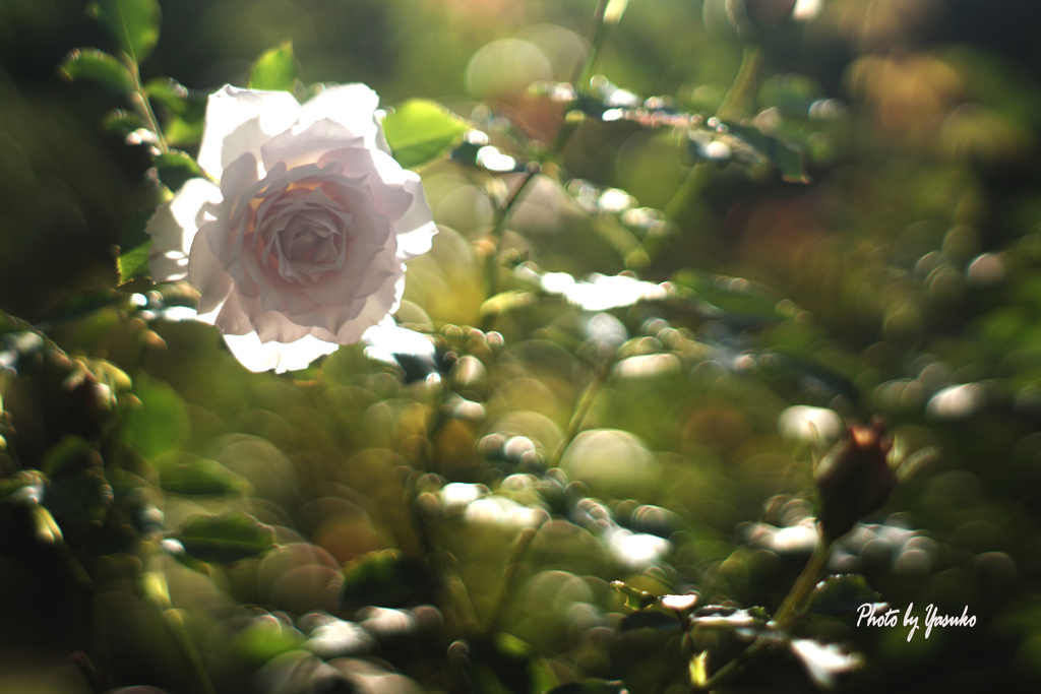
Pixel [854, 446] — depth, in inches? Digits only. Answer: 9
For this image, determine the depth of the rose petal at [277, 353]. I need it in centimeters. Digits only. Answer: 20
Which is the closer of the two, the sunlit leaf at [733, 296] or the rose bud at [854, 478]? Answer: rose bud
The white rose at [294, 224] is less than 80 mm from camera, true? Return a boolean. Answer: False
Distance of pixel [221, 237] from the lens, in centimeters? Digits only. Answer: 18
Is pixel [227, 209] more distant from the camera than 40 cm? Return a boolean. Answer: False
